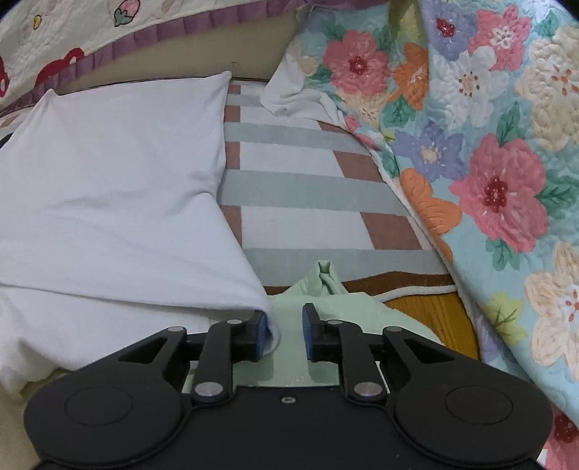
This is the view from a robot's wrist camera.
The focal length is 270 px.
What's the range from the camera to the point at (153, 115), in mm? The estimated depth of the point at (153, 115) from the camera is 372 millimeters.
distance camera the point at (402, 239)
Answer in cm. In camera coordinates, the point at (402, 239) has a depth of 30 centimeters.
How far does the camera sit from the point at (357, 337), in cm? The point at (357, 337) lies at roughly 9 centimeters from the camera.
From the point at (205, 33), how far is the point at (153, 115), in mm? The point at (205, 33) and the point at (153, 115) are 255 millimeters apart.
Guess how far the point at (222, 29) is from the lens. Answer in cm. From the lens, the point at (222, 29) is about 42 centimeters away.
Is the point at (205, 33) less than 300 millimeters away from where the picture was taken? No.
